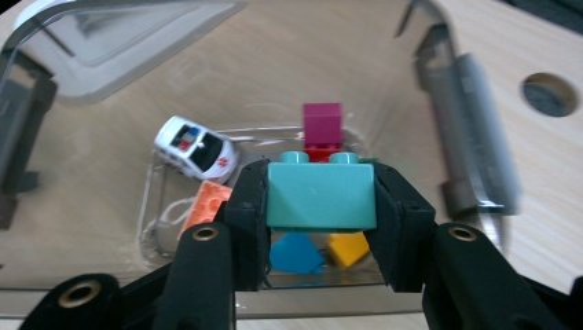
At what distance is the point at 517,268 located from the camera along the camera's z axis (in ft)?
0.734

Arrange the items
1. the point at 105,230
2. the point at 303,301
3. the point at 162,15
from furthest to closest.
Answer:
the point at 162,15, the point at 105,230, the point at 303,301

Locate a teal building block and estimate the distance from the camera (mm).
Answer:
[322, 195], 89 mm

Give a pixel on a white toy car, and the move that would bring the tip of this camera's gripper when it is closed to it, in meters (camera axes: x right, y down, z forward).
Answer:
(195, 146), offset (-0.082, -0.021, 0.118)

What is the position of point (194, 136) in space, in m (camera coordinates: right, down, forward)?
(-0.074, -0.021, 0.229)

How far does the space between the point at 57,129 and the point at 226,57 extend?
18.2 cm

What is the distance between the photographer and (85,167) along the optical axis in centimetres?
27.6

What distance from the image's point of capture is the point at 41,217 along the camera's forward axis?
0.260 meters

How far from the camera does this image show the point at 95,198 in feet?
0.865

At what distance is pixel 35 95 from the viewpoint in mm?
171

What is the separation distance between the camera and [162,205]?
256mm

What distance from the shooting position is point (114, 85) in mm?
302

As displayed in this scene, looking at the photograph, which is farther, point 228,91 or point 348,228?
point 228,91

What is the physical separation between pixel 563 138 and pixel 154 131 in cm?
37.0

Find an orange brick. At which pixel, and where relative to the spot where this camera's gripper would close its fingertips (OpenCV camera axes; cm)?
(209,202), offset (-7.1, 2.3, 11.6)

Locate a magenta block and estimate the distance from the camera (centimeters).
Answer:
(322, 123), 24.0 centimeters

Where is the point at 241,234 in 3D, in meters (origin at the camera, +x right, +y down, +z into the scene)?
(-0.012, 0.017, 0.073)

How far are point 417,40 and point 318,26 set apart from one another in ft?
0.610

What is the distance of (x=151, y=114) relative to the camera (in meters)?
0.293

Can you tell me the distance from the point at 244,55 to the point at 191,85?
0.063 meters

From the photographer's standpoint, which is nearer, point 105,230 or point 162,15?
point 105,230
